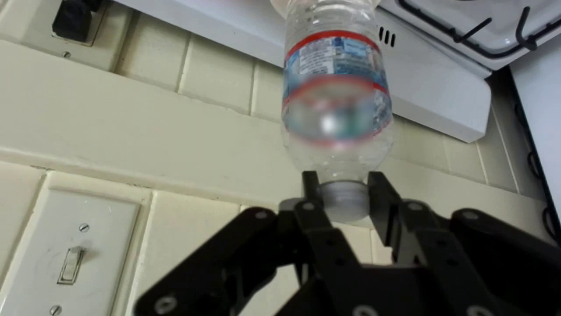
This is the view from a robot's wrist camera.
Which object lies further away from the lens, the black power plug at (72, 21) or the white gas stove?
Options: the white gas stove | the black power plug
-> the white gas stove
